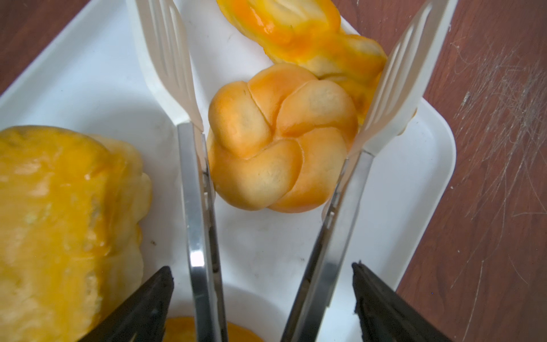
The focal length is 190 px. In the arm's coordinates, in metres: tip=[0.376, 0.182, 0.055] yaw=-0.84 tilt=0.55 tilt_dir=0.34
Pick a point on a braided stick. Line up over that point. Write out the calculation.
Braided stick: pixel (302, 38)
Where the gripper would land: (252, 248)
Offset right in the picture ≈ 0.025 m
Offset up in the picture ≈ 0.125 m
Picture right, in the arm's axes = (cos(yaw), sin(yaw)) = (cos(-0.84), sin(-0.84)) = (0.667, -0.745)
Picture up, in the arm's axes = (-sin(yaw), cos(yaw)) = (0.745, 0.667)
Move = offset right · picture right + offset up · picture up = 0.025 · (0.667, -0.745) + 0.125 · (0.745, 0.667) = (0.110, 0.065) m
Target = tip + move = (0.376, 0.182) + (0.110, 0.065) = (0.486, 0.247) m
Length of the move = √(0.110² + 0.065²) = 0.128 m
Lined up before moving (within 0.02 m)? 0.128 ≥ 0.02, so no
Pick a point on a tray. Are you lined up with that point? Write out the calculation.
Tray: pixel (88, 74)
Where the gripper would land: (252, 248)
Offset right in the picture ≈ -0.101 m
Offset up in the picture ≈ 0.104 m
Picture right, in the arm's axes = (cos(yaw), sin(yaw)) = (cos(-0.84), sin(-0.84)) = (0.667, -0.745)
Picture up, in the arm's axes = (-sin(yaw), cos(yaw)) = (0.745, 0.667)
Move = offset right · picture right + offset up · picture up = -0.101 · (0.667, -0.745) + 0.104 · (0.745, 0.667) = (0.010, 0.145) m
Target = tip + move = (0.376, 0.182) + (0.010, 0.145) = (0.386, 0.327) m
Length of the move = √(0.010² + 0.145²) = 0.145 m
Lined up (within 0.02 m)? 0.145 ≥ 0.02, so no
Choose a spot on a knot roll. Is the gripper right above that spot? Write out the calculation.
Knot roll: pixel (281, 148)
Where the gripper would land: (252, 248)
Offset right in the picture ≈ 0.011 m
Offset up in the picture ≈ 0.061 m
Picture right, in the arm's axes = (cos(yaw), sin(yaw)) = (cos(-0.84), sin(-0.84)) = (0.667, -0.745)
Picture up, in the arm's axes = (-sin(yaw), cos(yaw)) = (0.745, 0.667)
Move = offset right · picture right + offset up · picture up = 0.011 · (0.667, -0.745) + 0.061 · (0.745, 0.667) = (0.053, 0.032) m
Target = tip + move = (0.376, 0.182) + (0.053, 0.032) = (0.429, 0.214) m
Length of the move = √(0.053² + 0.032²) = 0.062 m
Lined up (within 0.02 m)? 0.062 ≥ 0.02, so no
